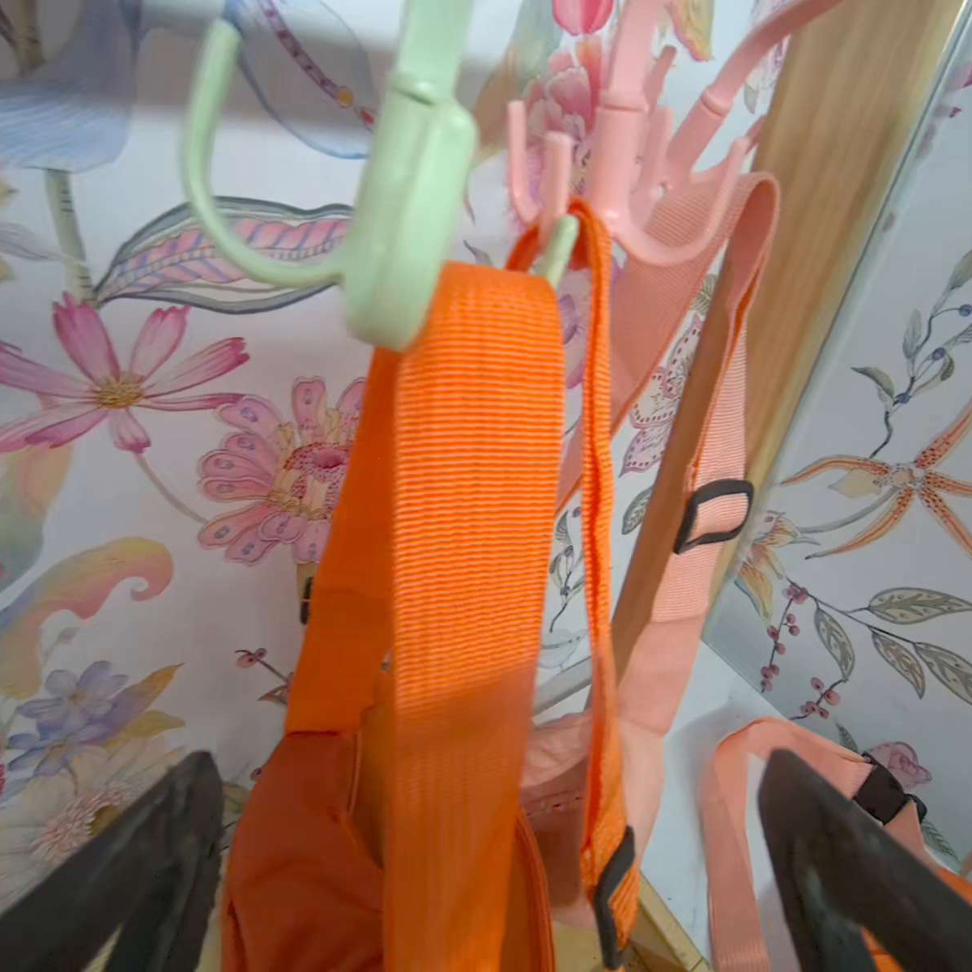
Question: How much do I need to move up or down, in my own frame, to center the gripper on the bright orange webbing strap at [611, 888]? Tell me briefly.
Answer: 67 millimetres down relative to the gripper axis.

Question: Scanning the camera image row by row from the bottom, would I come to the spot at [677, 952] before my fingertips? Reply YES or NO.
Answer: YES.

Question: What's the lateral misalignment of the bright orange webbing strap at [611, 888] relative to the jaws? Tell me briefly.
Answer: Approximately 31 millimetres to the right.

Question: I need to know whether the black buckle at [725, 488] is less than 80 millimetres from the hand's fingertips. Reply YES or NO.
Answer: NO.

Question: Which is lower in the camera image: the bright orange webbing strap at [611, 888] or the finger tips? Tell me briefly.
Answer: The bright orange webbing strap at [611, 888] is lower in the camera image.

